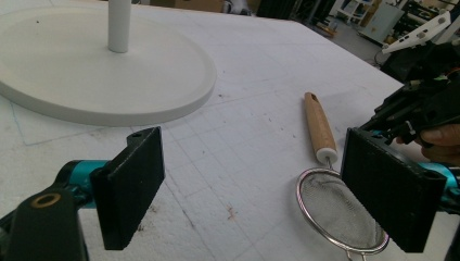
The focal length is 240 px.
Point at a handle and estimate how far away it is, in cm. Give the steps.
Location: (321, 136)
Endpoints: (309, 131), (327, 125)
Apparent span = sqrt((327 - 309)^2 + (131 - 125)^2) = 19 px
Actual span ≈ 2.0 cm
Distance from the camera = focal length * actual span / apparent span = 240 * 2.0 / 19 = 25.3 cm
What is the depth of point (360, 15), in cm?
521.4
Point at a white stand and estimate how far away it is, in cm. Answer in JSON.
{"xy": [85, 84], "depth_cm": 18.9}
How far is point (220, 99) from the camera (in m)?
0.254
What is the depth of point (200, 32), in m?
0.382
